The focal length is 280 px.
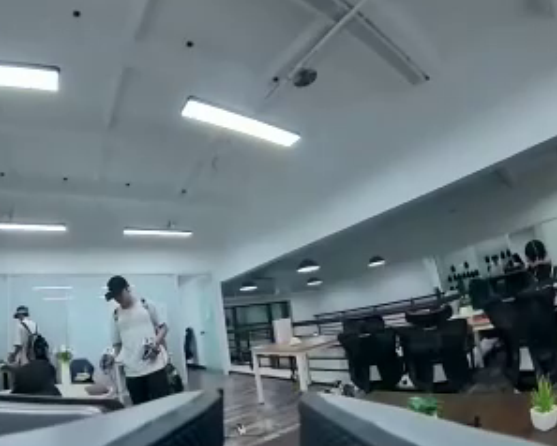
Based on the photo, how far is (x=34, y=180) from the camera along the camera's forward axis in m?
3.90

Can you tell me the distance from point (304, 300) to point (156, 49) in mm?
5190

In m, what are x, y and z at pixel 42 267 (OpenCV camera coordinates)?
(-4.470, 0.738, 4.299)

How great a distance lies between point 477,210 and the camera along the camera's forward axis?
440.7 cm

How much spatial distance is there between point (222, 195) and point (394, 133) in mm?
3601

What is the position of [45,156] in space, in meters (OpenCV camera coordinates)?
(-3.448, -1.091, 3.460)

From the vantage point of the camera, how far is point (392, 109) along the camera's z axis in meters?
3.34

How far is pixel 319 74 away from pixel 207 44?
1232 millimetres

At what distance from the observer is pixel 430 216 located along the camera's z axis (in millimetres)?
4886

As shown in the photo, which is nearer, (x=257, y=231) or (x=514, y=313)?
(x=514, y=313)

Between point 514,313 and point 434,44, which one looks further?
point 434,44

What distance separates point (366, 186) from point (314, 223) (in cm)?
105.2

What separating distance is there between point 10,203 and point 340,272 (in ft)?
22.61

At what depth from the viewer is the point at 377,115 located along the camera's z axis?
350.7cm

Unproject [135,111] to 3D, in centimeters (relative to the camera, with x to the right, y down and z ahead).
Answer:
(-174.6, -142.8, 320.3)

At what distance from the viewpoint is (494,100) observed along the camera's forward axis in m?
2.40

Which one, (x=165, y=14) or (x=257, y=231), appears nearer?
(x=165, y=14)

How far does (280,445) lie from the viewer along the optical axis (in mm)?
691

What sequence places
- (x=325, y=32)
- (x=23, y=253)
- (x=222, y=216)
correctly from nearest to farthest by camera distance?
(x=325, y=32)
(x=23, y=253)
(x=222, y=216)

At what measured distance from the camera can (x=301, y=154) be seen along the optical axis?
4.59m

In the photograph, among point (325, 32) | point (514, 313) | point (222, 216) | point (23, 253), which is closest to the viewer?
point (514, 313)

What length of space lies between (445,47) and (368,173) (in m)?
1.72

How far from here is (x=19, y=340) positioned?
2878 mm
